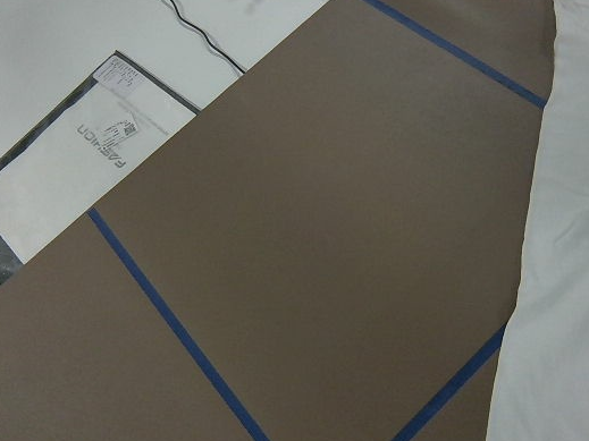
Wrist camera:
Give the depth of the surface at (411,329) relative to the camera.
448 mm
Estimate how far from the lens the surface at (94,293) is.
551 mm
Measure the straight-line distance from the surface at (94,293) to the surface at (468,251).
372 mm
